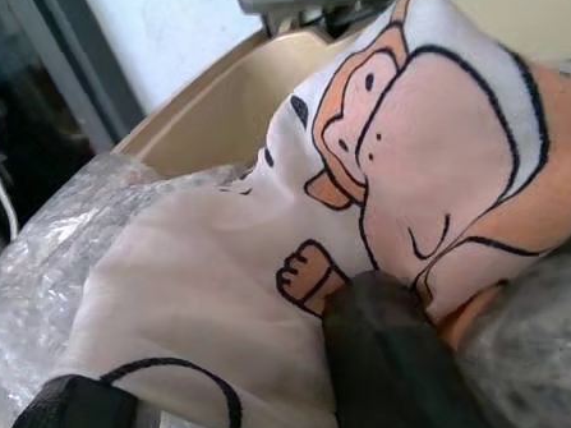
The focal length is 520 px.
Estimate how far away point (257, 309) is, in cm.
8.9
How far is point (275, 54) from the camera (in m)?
0.40
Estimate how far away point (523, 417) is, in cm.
7.8
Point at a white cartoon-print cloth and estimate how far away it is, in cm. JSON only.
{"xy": [434, 161], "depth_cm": 7.9}
